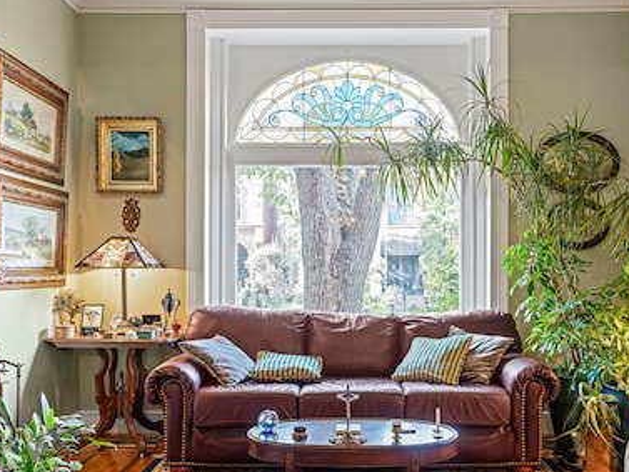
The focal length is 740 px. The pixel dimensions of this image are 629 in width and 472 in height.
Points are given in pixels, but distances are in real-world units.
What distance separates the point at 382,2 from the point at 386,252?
68.7 inches

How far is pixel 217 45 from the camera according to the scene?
5.42m

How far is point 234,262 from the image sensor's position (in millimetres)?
5430

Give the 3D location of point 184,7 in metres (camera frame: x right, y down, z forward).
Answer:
(-0.89, -1.57, 5.23)

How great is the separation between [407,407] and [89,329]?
2.15 m

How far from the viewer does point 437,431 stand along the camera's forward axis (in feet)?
11.0

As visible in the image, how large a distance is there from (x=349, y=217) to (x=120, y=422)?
7.07 feet

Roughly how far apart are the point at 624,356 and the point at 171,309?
2.86 metres

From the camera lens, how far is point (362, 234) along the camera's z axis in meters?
5.45

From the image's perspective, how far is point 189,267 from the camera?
16.8ft

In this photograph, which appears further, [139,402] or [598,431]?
[139,402]

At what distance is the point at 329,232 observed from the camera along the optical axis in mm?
5445

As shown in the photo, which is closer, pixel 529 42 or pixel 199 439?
pixel 199 439

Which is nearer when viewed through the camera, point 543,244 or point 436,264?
point 543,244

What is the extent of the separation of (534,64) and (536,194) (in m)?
1.11

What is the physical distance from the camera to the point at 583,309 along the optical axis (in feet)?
13.4

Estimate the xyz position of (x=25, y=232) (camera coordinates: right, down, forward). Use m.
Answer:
(-1.67, -0.02, 4.39)

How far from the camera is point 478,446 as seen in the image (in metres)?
4.04

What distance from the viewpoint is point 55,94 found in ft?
15.8

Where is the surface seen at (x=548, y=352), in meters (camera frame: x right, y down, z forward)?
(1.35, 0.68, 4.21)

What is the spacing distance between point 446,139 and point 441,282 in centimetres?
105
